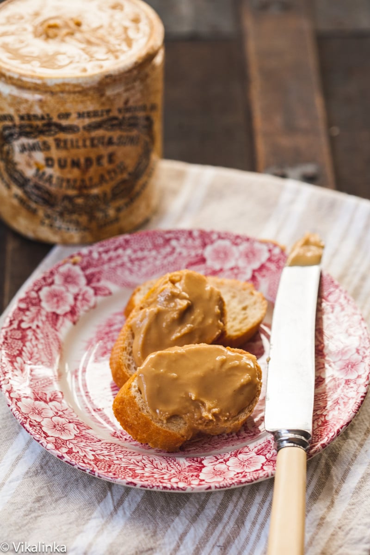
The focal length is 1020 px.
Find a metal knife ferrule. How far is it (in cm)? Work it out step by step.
Position in the image: (292, 439)
Edge pixels: (273, 438), (310, 439)
Size in pixels = √((310 - 273)² + (439 - 438)²) = 37 px
Real size ≈ 1.6 cm
Depth = focal length × real size / size in pixels = 1020 × 1.6 / 37 = 44.1 cm
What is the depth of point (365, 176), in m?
0.682
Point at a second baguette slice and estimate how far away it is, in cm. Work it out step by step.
Position in the image: (234, 303)
Edge pixels: (132, 292), (264, 314)
Size in pixels = √((264 - 132)² + (314 - 292)²) = 134 px
Real size ≈ 6.9 cm
Depth = focal length × real size / size in pixels = 1020 × 6.9 / 134 = 52.5 cm
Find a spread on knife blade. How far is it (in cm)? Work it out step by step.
Position in the image: (306, 250)
Edge pixels: (286, 265), (320, 239)
Size in pixels = √((320 - 286)² + (265 - 239)²) = 43 px
Real size ≈ 2.3 cm
Depth = focal length × real size / size in pixels = 1020 × 2.3 / 43 = 54.6 cm
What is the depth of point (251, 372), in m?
0.452
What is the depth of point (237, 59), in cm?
79.2
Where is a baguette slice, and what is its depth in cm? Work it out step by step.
Position in the image: (175, 424)
Edge pixels: (119, 422), (257, 400)
Size in pixels = √((257 - 119)² + (422 - 400)²) = 140 px
Real size ≈ 6.3 cm
Depth = focal length × real size / size in pixels = 1020 × 6.3 / 140 = 45.9 cm
